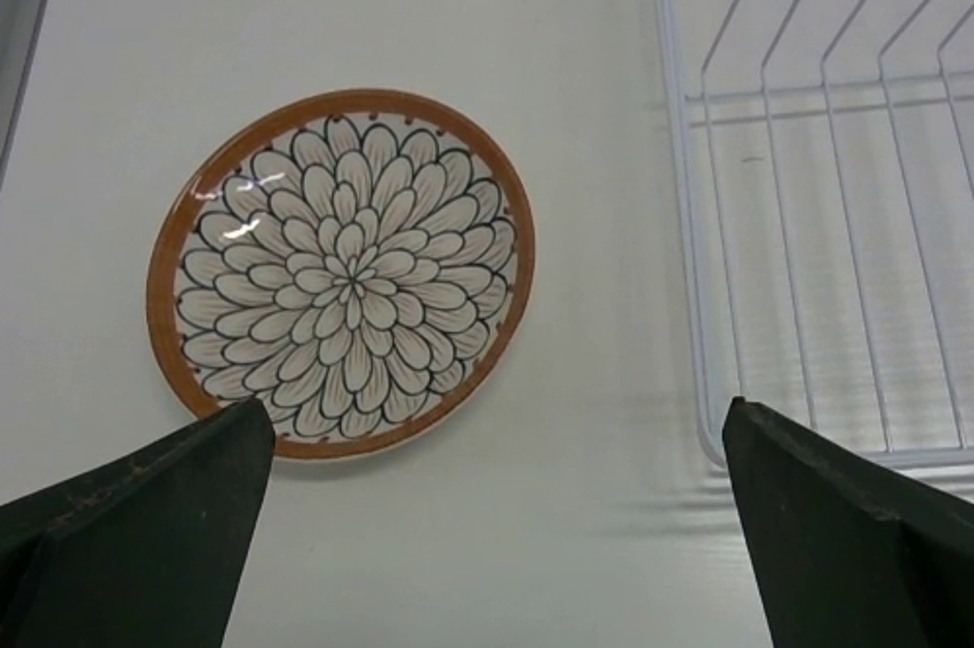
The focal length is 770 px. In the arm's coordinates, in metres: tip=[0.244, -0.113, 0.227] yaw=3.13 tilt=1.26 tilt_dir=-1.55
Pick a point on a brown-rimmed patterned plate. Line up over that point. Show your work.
Brown-rimmed patterned plate: at (340, 274)
Going straight down, the gripper lands at: (563, 545)
Gap right in the picture ~ -0.117 m
Gap up in the picture ~ 0.144 m
Picture right, in the arm's axes = (cos(yaw), sin(yaw)) = (cos(3.13), sin(3.13)) = (-1.000, 0.012)
Picture up, in the arm's axes = (-sin(yaw), cos(yaw)) = (-0.012, -1.000)
Move = gap right * picture right + gap up * picture up = -0.117 * (-1.000, 0.012) + 0.144 * (-0.012, -1.000) = (0.115, -0.145) m
New position = tip + move = (0.244, -0.113) + (0.115, -0.145) = (0.359, -0.258) m
Length of the move = sqrt(0.115**2 + (-0.145)**2) = 0.185 m
Already lined up (within 0.02 m)? 0.185 >= 0.02, so no
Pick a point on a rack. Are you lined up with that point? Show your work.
Rack: at (900, 36)
Going straight down, the gripper lands at: (563, 545)
Gap right in the picture ~ 0.196 m
Gap up in the picture ~ 0.269 m
Picture right, in the arm's axes = (cos(yaw), sin(yaw)) = (cos(3.13), sin(3.13)) = (-1.000, 0.012)
Picture up, in the arm's axes = (-sin(yaw), cos(yaw)) = (-0.012, -1.000)
Move = gap right * picture right + gap up * picture up = 0.196 * (-1.000, 0.012) + 0.269 * (-0.012, -1.000) = (-0.199, -0.267) m
New position = tip + move = (0.244, -0.113) + (-0.199, -0.267) = (0.045, -0.380) m
Length of the move = sqrt((-0.199)**2 + (-0.267)**2) = 0.333 m
Lined up (within 0.02 m)? 0.333 >= 0.02, so no
